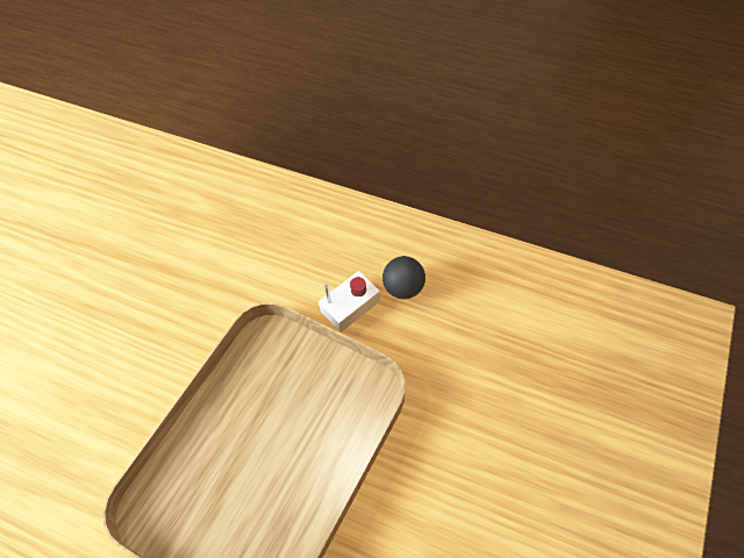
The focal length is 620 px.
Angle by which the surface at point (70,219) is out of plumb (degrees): 90
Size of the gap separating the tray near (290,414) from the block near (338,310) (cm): 1.3
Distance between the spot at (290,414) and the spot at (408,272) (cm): 22.7
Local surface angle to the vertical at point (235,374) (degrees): 90
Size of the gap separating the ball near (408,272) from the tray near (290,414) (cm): 8.1
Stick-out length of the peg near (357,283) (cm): 1.7
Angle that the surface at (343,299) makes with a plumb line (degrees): 90
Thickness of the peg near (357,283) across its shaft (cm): 2.1
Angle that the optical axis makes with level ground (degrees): 59
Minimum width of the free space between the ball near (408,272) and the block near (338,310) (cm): 0.9
